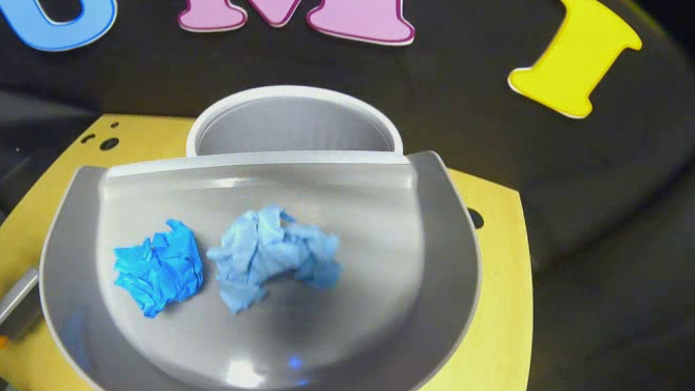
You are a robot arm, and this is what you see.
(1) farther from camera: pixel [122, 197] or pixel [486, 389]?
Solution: Pixel [486, 389]
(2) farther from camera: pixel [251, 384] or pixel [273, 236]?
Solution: Pixel [273, 236]
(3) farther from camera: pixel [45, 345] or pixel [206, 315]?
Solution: Pixel [45, 345]
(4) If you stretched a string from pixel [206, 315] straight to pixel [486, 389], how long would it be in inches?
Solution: 13.1 inches
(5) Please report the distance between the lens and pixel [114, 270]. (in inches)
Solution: 5.1 inches
